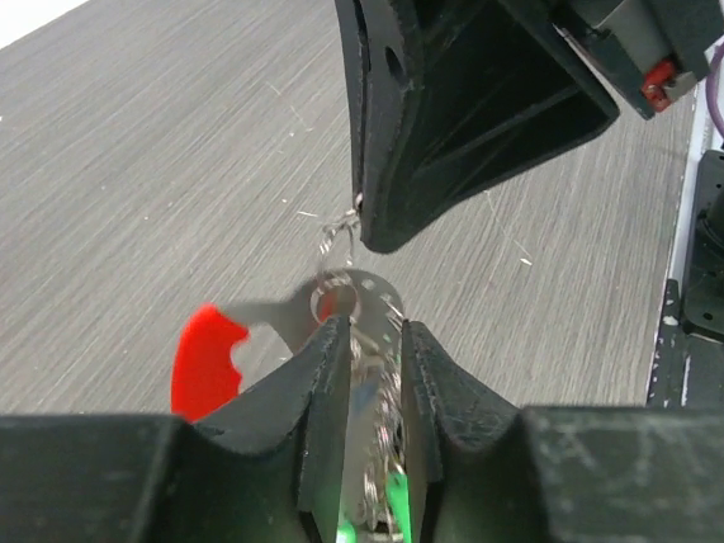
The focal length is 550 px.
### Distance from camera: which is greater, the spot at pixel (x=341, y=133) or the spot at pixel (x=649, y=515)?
Between the spot at pixel (x=341, y=133) and the spot at pixel (x=649, y=515), the more distant from the lens is the spot at pixel (x=341, y=133).

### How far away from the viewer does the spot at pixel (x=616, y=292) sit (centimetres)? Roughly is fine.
Relative to the camera, the spot at pixel (x=616, y=292) sits at a depth of 38 cm.

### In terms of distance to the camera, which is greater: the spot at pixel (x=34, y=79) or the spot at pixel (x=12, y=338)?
Comparing how far the spot at pixel (x=34, y=79) and the spot at pixel (x=12, y=338) are from the camera, the farther is the spot at pixel (x=34, y=79).

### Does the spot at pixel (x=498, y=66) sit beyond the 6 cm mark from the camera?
yes

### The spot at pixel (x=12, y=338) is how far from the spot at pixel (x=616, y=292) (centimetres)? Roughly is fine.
The vector from the spot at pixel (x=616, y=292) to the spot at pixel (x=12, y=338) has a length of 41 cm.

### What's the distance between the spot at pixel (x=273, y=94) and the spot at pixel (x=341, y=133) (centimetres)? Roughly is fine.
Straight-line distance, the spot at pixel (x=273, y=94) to the spot at pixel (x=341, y=133): 10 cm.

